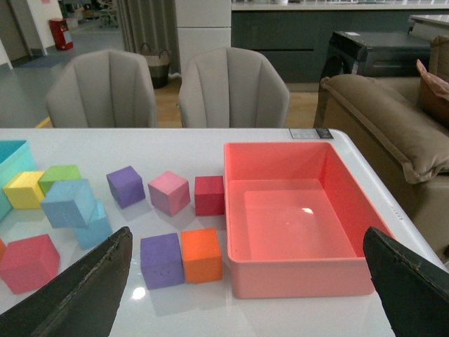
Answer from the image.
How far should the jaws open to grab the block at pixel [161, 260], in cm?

6.0

